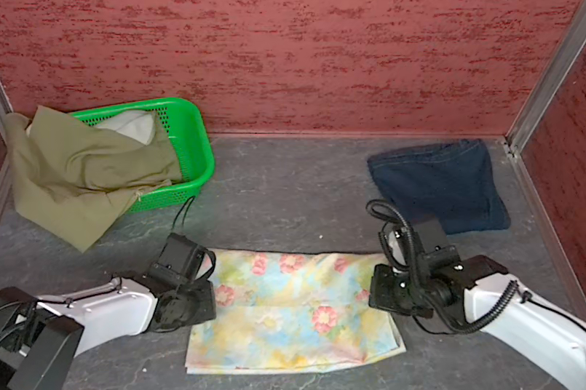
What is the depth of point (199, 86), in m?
1.162
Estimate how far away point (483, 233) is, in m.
1.070
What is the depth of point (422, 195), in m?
1.101
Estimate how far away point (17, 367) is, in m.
0.491
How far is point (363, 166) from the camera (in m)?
1.193
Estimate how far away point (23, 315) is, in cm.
52.4
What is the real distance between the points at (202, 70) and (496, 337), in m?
0.773
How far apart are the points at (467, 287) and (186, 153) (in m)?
0.722
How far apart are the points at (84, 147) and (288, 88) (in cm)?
47.1
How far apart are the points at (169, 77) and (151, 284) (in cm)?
57.4
